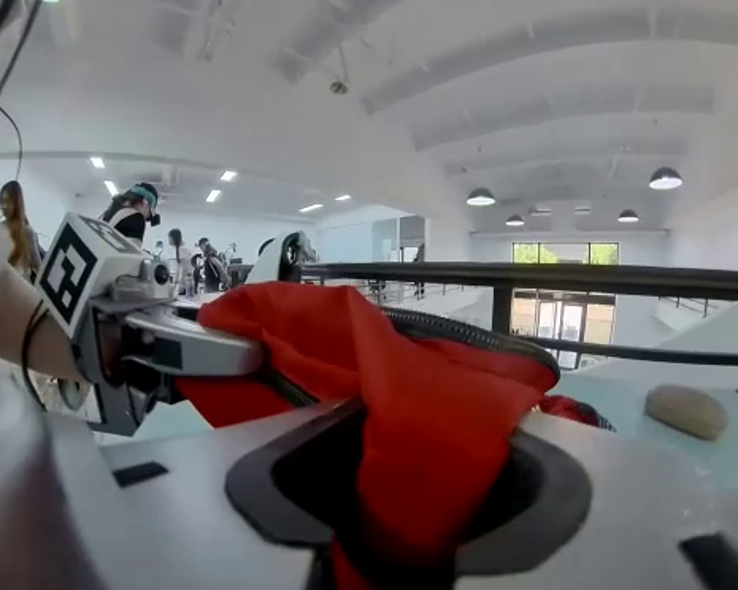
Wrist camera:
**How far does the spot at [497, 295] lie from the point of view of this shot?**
0.69 metres

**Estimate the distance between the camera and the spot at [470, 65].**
2.20 metres

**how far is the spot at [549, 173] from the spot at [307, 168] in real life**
5.24 metres

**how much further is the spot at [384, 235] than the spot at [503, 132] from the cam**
3.13 metres

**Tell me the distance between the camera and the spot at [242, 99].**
2.37 metres

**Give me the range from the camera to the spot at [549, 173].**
4.19 metres

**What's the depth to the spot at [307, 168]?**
3.31 metres

